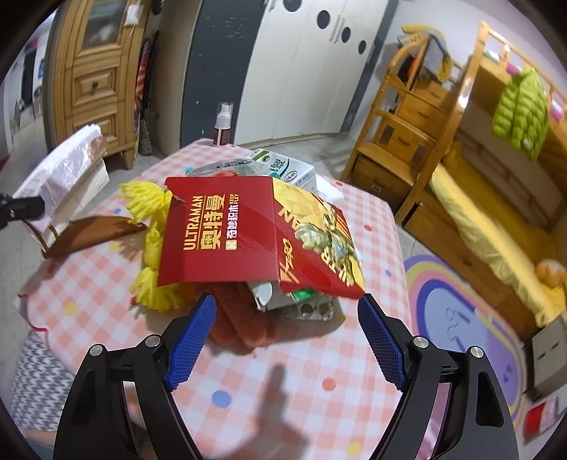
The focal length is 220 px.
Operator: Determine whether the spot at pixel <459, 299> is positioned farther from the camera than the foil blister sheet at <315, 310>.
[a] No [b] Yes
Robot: b
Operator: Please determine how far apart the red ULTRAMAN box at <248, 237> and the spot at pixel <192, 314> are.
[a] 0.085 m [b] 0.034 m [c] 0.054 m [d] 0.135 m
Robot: c
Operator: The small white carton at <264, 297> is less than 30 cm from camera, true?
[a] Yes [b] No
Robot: a
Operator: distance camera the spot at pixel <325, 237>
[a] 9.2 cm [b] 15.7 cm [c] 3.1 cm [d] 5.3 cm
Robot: b
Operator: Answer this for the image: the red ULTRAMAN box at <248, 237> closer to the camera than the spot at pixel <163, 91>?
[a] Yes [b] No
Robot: a
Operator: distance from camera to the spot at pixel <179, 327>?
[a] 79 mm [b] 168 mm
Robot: a
